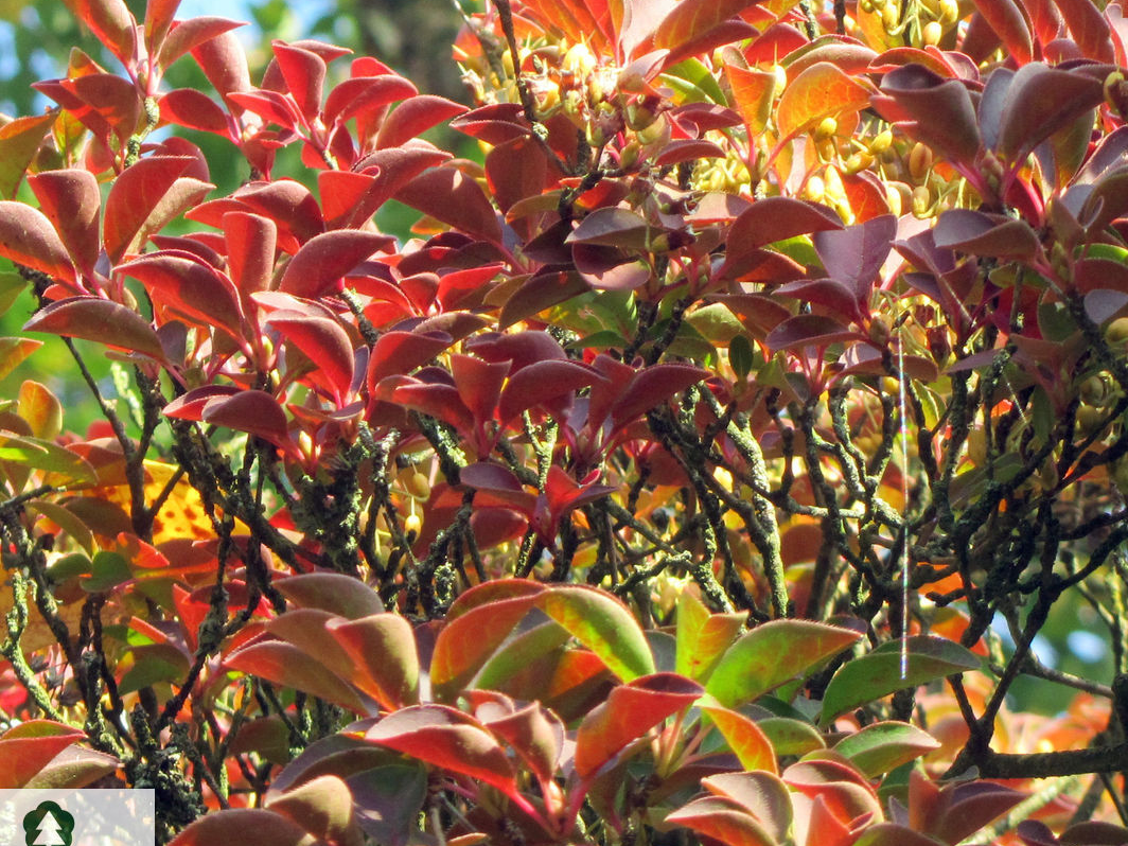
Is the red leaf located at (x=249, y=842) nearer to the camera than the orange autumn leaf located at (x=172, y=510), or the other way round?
the red leaf

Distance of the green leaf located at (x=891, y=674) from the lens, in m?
0.659 m

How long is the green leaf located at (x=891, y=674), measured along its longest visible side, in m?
0.047 m

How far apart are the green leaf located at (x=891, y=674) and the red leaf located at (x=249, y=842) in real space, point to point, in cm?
20.3 cm

